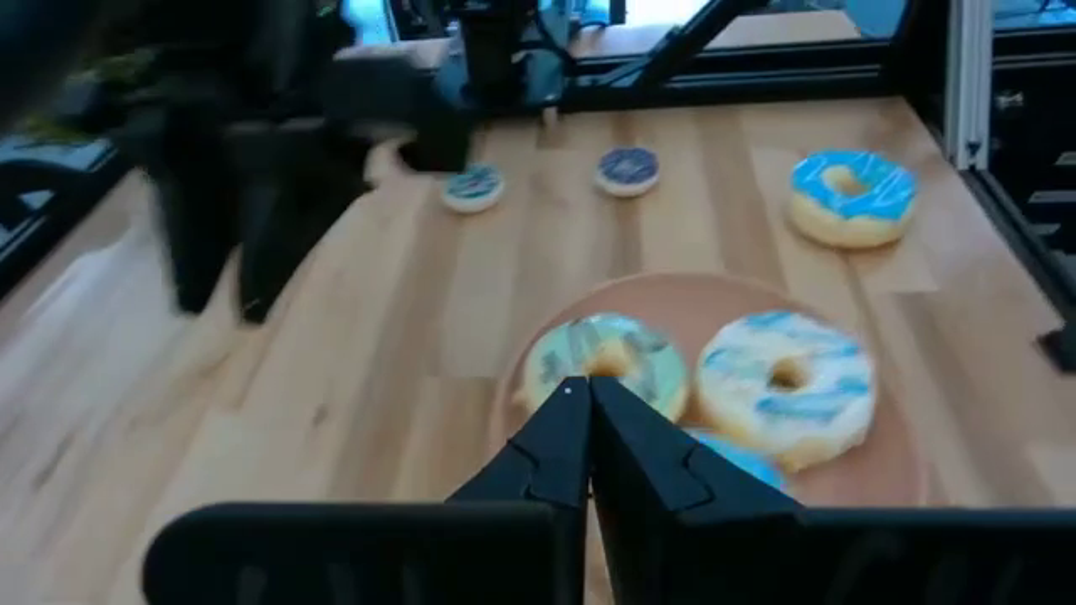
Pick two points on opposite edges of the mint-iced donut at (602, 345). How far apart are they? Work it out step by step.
True size ≈ 7.8 cm
Edge pixels: (527, 358), (687, 370)
Size in the image = √((687 − 527)² + (370 − 358)²) = 160 px
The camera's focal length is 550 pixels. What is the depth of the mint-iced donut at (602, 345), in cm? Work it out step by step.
Distance = focal length × true size ÷ size in the image = 550 × 7.8 ÷ 160 = 26.8 cm
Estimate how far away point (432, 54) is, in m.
0.553
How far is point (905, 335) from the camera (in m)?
0.299
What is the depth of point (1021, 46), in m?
0.405
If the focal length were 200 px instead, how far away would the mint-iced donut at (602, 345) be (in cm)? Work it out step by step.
Distance = focal length × true size ÷ size in the image = 200 × 7.8 ÷ 160 = 9.8 cm
